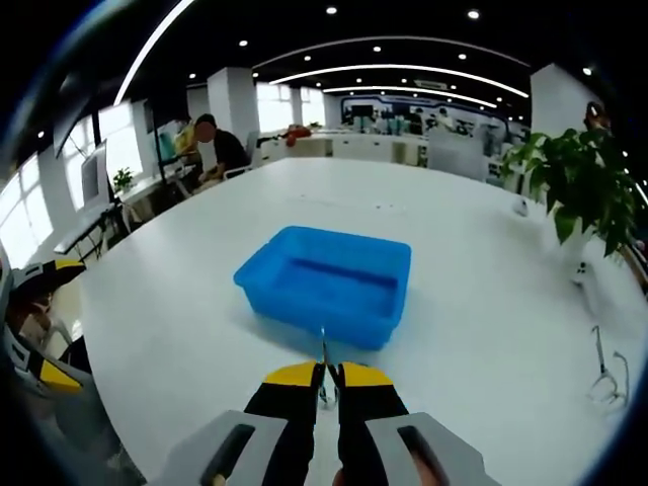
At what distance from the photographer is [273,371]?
0.176 m

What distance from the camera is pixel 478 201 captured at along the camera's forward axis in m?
0.508

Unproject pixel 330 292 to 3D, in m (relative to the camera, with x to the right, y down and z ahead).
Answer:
(0.004, 0.041, 0.256)

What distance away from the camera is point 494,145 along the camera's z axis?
2.036 meters

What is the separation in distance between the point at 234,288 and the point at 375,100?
6200 mm

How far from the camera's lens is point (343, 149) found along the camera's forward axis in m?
2.495

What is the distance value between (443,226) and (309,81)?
637.1 centimetres

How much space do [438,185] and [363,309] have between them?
23.19 inches

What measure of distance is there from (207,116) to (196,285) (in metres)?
1.914

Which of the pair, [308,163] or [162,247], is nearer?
[162,247]

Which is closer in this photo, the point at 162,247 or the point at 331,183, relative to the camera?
the point at 162,247

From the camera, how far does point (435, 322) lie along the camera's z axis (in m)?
0.209

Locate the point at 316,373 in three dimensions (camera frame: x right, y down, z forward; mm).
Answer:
(-5, 51, 85)

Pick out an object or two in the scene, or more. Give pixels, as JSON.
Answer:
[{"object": "potted plant", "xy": [577, 182]}]

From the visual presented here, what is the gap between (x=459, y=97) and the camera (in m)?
3.418

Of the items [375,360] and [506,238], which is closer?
[375,360]

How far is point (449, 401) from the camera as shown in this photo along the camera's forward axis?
0.441ft

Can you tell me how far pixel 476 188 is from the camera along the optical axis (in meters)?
0.623
